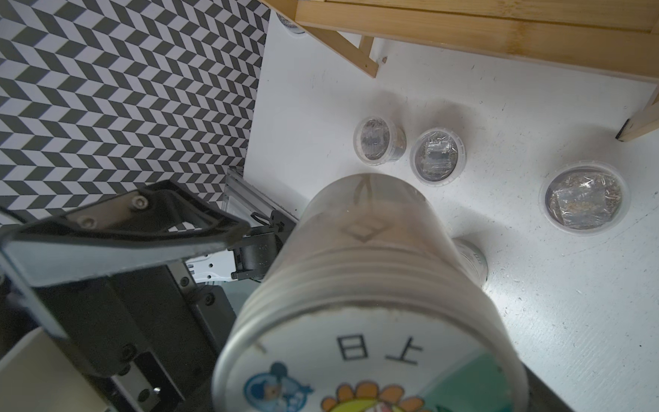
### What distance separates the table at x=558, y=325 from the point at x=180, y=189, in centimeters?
41.5 centimeters

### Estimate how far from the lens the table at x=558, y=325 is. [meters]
0.280 meters

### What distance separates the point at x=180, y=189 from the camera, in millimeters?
147 millimeters

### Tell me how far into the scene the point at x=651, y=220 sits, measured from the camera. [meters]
0.226 meters

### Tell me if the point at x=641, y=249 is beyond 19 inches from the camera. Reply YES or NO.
NO

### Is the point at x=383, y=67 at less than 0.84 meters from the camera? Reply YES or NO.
YES

